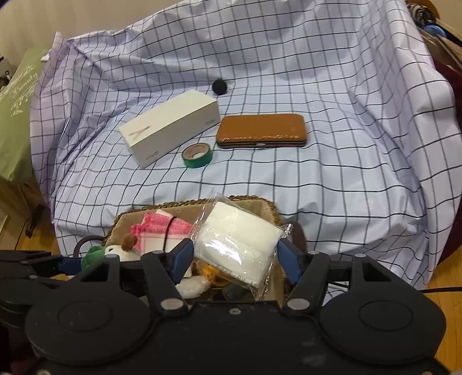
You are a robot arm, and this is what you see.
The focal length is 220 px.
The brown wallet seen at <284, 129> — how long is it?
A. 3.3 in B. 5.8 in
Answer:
B. 5.8 in
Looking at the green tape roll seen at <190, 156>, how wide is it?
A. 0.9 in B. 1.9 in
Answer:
B. 1.9 in
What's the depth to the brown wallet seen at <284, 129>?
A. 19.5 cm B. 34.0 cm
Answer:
B. 34.0 cm
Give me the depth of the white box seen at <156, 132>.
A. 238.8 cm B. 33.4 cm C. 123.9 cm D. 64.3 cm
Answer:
B. 33.4 cm
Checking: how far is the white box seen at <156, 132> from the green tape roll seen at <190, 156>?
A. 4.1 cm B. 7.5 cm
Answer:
B. 7.5 cm
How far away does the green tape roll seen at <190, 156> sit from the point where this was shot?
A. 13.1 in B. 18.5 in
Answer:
A. 13.1 in
